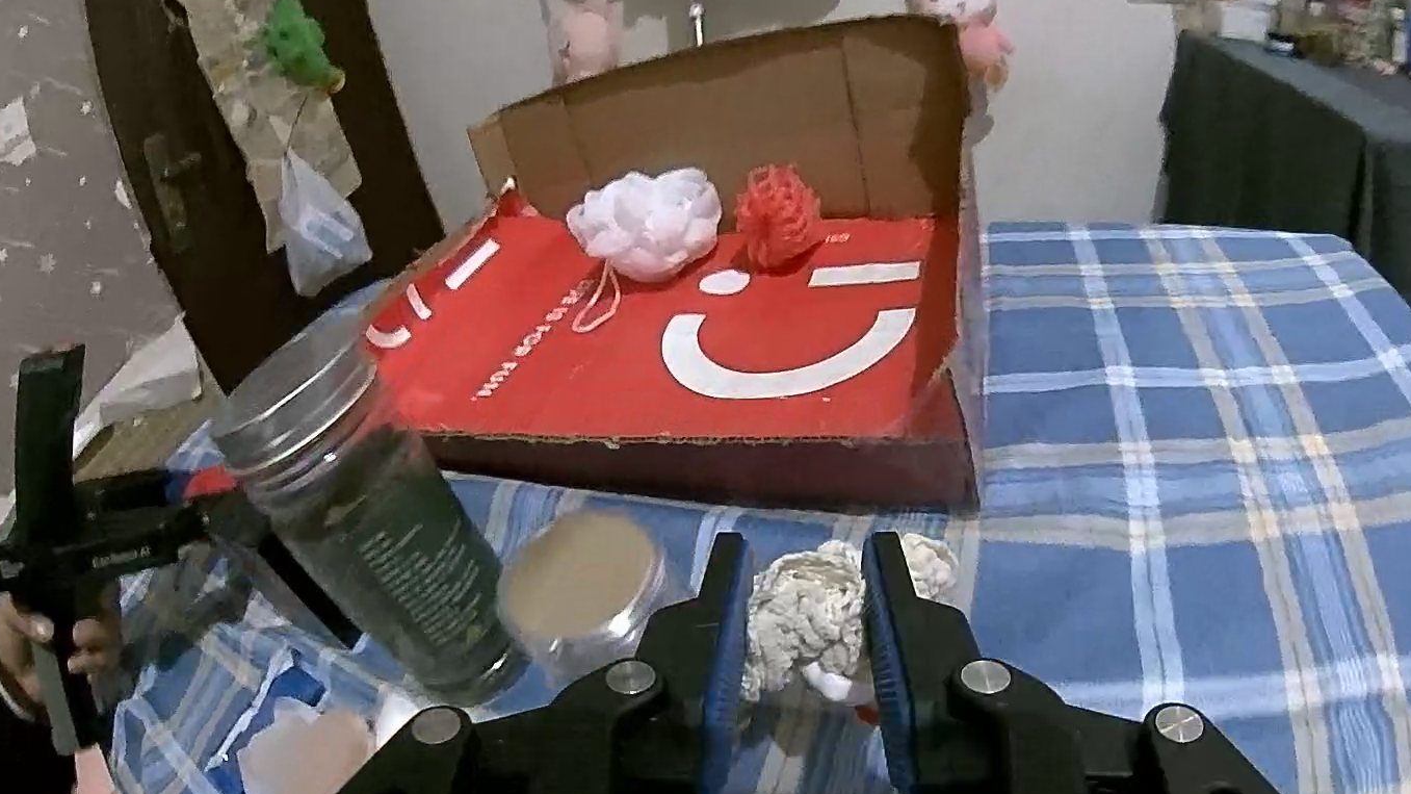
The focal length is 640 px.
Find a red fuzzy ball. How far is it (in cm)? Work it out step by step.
Location: (781, 225)
Edge pixels: (760, 167), (795, 259)
Size in the image = √((795 − 760)² + (259 − 167)²) = 98 px
True size ≈ 5.9 cm
Depth = focal length × true size / size in the image = 640 × 5.9 / 98 = 38.5 cm
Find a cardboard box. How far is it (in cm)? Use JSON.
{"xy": [653, 404], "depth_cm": 30.5}
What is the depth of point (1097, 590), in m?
0.18
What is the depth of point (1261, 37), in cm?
78.2
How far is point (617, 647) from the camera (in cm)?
11.8
